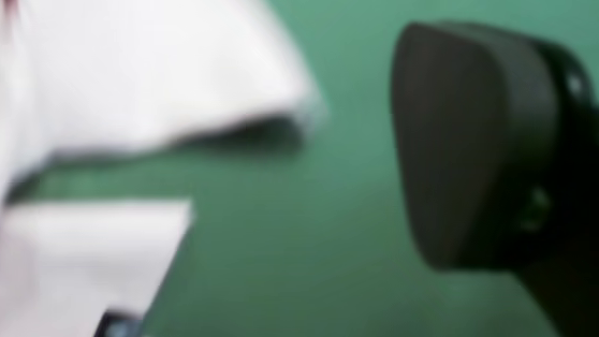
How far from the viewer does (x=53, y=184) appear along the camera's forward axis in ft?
0.72

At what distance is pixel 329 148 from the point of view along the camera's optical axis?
281 millimetres

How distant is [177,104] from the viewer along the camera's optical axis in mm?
244

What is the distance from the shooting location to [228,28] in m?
0.26

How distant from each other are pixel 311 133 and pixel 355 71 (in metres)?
0.04

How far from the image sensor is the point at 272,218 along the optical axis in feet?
0.86

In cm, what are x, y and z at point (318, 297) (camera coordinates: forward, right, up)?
(27.0, 0.6, -5.5)

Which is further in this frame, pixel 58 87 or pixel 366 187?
pixel 366 187

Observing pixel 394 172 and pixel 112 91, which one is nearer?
pixel 112 91

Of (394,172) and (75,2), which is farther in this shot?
(394,172)

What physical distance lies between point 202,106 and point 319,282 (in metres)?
0.09

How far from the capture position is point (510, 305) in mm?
319

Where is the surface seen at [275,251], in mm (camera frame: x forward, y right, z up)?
(262, -12, -35)

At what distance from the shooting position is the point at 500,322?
1.033ft

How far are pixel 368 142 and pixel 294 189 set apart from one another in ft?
0.15

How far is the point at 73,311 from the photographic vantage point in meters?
0.22

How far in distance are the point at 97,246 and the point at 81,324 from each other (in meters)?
0.03

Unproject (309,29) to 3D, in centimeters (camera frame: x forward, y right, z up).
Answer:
(28.2, 0.4, 6.7)

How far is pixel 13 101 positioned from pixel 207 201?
9.1 cm

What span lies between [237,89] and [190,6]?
0.142ft

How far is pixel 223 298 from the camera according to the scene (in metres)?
0.25
